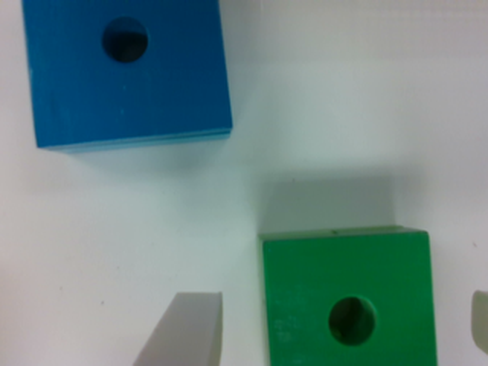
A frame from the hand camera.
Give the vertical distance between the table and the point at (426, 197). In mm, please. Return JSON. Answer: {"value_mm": 0}
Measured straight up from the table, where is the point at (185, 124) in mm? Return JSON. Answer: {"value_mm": 29}
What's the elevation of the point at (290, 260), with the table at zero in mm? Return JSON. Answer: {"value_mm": 30}
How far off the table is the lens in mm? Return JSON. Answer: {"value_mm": 196}
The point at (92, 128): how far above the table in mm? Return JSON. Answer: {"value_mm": 30}
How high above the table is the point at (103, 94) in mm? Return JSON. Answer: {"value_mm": 30}
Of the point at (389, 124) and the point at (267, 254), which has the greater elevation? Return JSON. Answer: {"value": "point at (267, 254)"}
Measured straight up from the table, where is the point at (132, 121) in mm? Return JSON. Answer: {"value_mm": 30}
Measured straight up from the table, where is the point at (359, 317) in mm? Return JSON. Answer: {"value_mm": 16}
